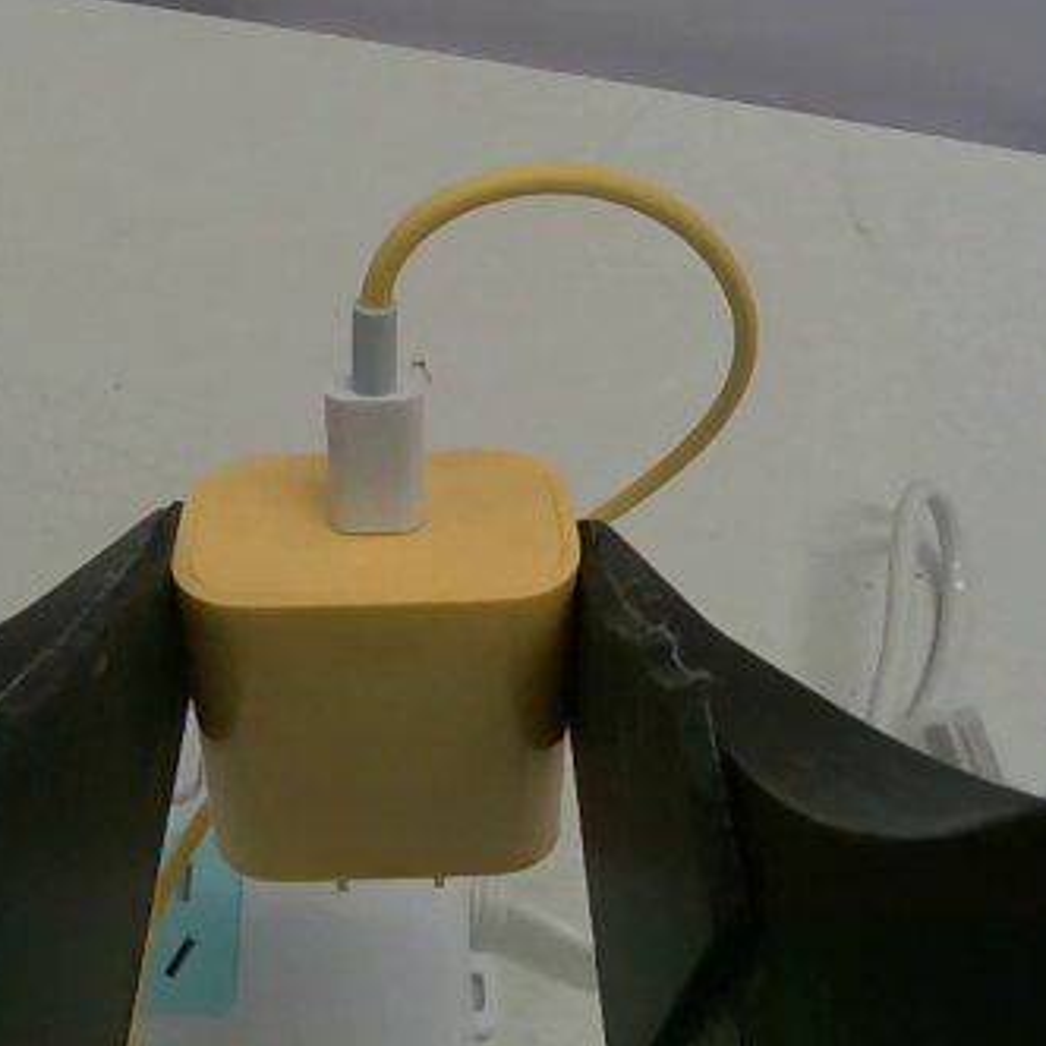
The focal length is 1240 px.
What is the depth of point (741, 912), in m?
0.066
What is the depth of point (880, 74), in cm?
47.2
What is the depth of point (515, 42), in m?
0.487
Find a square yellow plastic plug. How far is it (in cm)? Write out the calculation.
Pixel: (379, 675)
Endpoints: (194, 673), (565, 660)
Apparent size = √((565 - 194)² + (673 - 660)²) = 371 px
Actual size ≈ 3.8 cm
Depth = focal length × actual size / apparent size = 1240 × 3.8 / 371 = 12.7 cm
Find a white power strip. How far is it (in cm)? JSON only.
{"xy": [316, 994], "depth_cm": 22.5}
